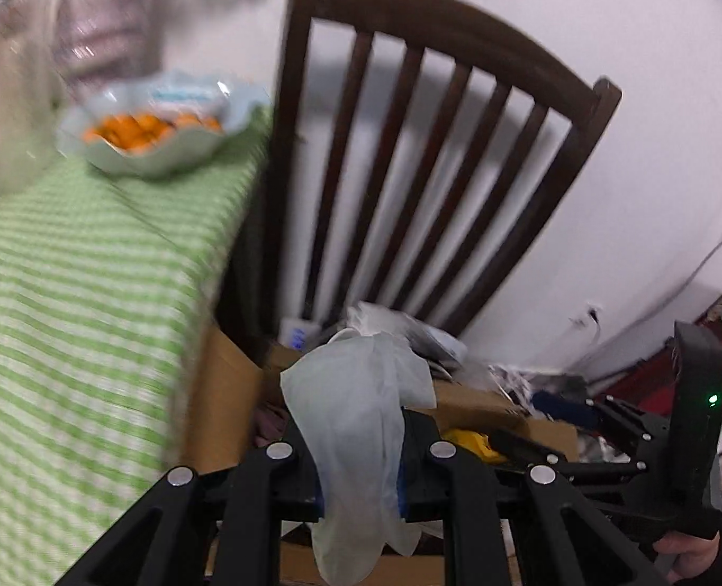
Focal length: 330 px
**which of the spot at pixel (x=159, y=224) and the spot at pixel (x=186, y=313) does the camera see from farther away
(A) the spot at pixel (x=186, y=313)
(B) the spot at pixel (x=159, y=224)**
(B)

**By how much does the camera's distance to the spot at pixel (x=404, y=331) exceed its distance to the spot at pixel (x=262, y=53)?
(A) 41 cm
(B) 20 cm**
(B)

**Tell me which of the spot at pixel (x=225, y=214) and the spot at pixel (x=152, y=335) sits nearer to the lens.
(A) the spot at pixel (x=225, y=214)
(B) the spot at pixel (x=152, y=335)**
(B)

**How much distance separates the camera from the spot at pixel (x=126, y=412)?
(A) 9 cm
(B) 13 cm
(C) 6 cm**
(B)

**Taking depth into account, what's the distance between the spot at pixel (x=404, y=331) and the spot at pixel (x=159, y=224)?
(A) 21 cm
(B) 43 cm**
(B)

